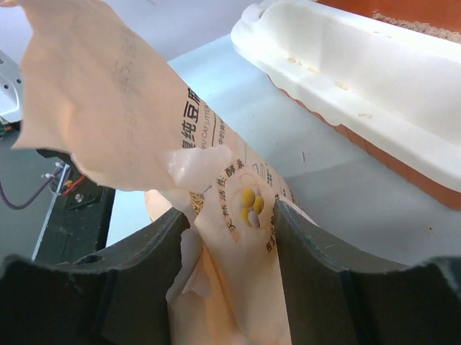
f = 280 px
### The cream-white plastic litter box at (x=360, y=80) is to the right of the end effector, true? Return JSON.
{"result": true}

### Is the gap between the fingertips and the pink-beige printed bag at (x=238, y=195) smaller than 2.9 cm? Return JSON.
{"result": true}

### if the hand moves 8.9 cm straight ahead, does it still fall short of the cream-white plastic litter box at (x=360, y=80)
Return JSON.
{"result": true}

